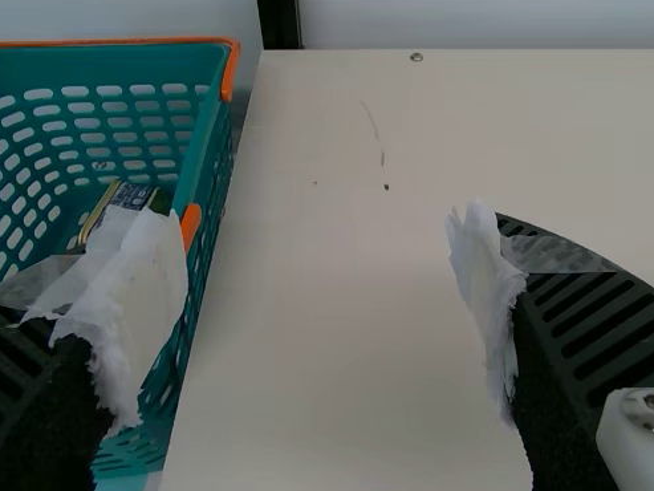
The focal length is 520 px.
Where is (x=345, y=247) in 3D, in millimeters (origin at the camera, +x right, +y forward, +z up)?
(14, 379, -1)

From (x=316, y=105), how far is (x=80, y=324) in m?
0.429

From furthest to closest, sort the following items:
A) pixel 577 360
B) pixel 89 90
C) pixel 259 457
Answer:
pixel 89 90 > pixel 259 457 > pixel 577 360

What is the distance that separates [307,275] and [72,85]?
35.1 centimetres

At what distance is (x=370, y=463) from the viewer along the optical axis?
0.923ft

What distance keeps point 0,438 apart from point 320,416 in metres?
0.240

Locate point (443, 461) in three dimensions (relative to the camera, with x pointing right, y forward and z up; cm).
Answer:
(6.4, 28.0, -11.7)

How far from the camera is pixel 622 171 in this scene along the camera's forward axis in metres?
0.423

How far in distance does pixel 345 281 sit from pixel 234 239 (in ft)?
0.301

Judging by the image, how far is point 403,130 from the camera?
1.527 ft

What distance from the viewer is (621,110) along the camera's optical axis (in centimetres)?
47.8

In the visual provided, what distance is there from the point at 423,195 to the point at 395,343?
0.135 meters

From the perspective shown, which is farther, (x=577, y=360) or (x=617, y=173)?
(x=617, y=173)

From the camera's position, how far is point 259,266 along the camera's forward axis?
0.371 meters

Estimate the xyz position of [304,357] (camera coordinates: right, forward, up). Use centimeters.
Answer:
(-1.3, 32.4, -6.9)

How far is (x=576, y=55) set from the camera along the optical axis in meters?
0.543

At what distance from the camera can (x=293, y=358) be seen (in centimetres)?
32.4

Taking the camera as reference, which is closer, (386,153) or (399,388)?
(399,388)

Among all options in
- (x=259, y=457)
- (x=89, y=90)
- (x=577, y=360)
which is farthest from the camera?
(x=89, y=90)

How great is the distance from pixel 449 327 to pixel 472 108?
9.74 inches

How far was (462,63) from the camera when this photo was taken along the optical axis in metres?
0.536

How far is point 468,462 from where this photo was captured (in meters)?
0.279

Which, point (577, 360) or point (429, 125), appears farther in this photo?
point (429, 125)
